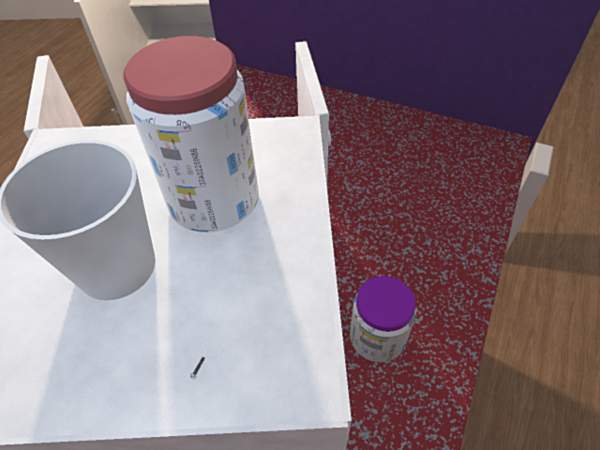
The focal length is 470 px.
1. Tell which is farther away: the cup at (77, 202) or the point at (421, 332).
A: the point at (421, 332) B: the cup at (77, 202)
A
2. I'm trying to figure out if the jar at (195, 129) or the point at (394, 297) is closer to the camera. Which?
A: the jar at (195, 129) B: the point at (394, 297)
A
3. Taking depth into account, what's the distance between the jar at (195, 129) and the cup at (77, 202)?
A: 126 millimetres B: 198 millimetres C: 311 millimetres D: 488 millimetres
A
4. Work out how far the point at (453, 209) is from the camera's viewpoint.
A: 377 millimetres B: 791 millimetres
B
